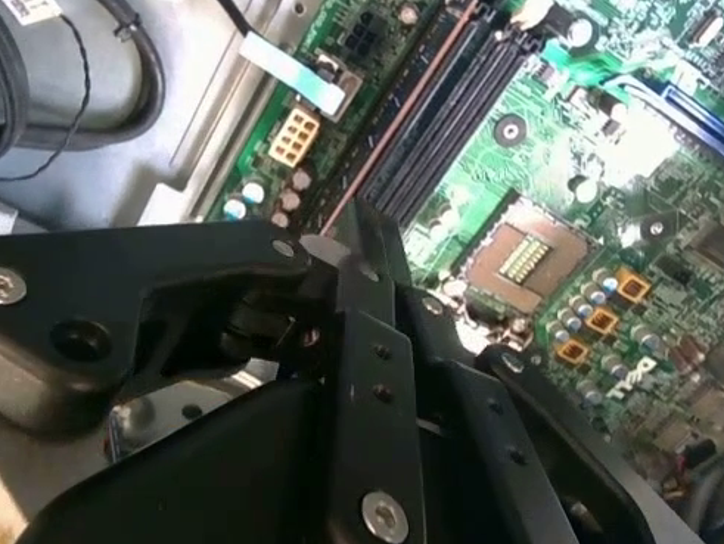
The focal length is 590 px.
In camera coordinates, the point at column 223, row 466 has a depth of 0.07 m.
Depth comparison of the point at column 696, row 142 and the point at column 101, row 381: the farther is the point at column 696, row 142.
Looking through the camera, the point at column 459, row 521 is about 0.08 m away.
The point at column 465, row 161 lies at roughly 0.22 m from the camera.
